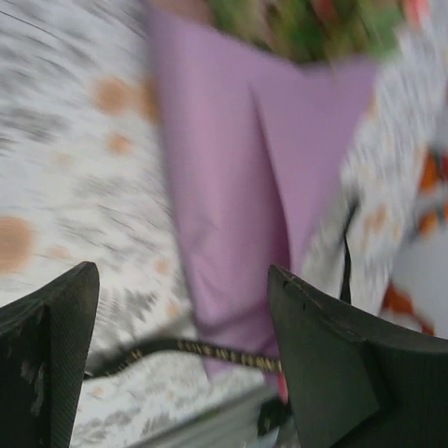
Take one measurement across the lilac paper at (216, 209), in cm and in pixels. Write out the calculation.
Physical size ≈ 25.1 cm
Endpoints: (193, 299), (259, 51)
Apparent size = sqrt((259 - 193)^2 + (299 - 51)^2) = 257 px
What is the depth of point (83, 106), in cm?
28.1
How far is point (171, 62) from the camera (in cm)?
27.3
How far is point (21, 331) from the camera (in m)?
0.081
